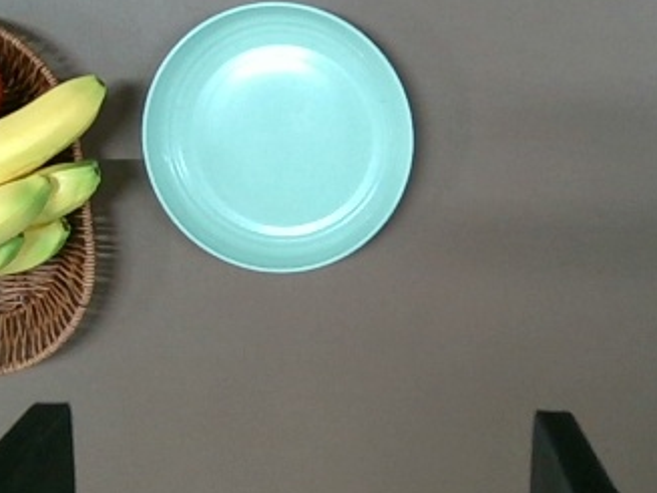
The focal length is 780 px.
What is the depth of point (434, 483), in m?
0.631
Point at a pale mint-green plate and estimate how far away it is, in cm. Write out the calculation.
Pixel: (278, 129)
Edge pixels: (143, 136), (412, 136)
Apparent span = 412 − 143 = 269 px
True span ≈ 19.7 cm
Depth = focal length × true span ÷ apparent span = 780 × 19.7 ÷ 269 = 57.1 cm
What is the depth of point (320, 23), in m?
0.556
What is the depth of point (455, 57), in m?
0.574
